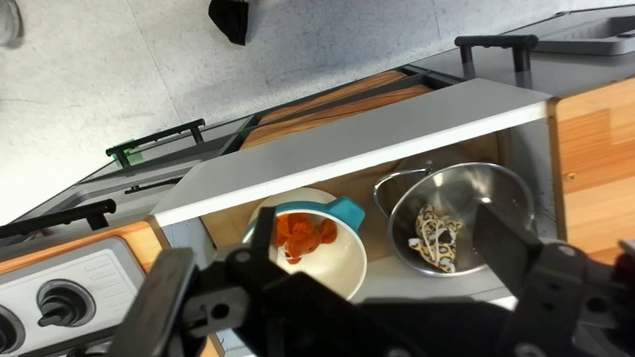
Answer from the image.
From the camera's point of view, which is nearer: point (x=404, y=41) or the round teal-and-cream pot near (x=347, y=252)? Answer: The nearer one is the round teal-and-cream pot near (x=347, y=252).
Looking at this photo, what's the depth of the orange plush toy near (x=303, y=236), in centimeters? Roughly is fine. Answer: That's 37 cm.
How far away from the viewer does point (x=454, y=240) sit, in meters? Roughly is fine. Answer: Approximately 0.35 m.
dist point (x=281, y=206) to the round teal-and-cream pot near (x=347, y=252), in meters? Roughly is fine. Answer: Looks like 0.09 m.
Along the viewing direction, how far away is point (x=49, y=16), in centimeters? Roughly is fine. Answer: It's 75 cm away.
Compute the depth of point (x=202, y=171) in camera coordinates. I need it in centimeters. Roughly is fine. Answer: Depth: 41 cm.
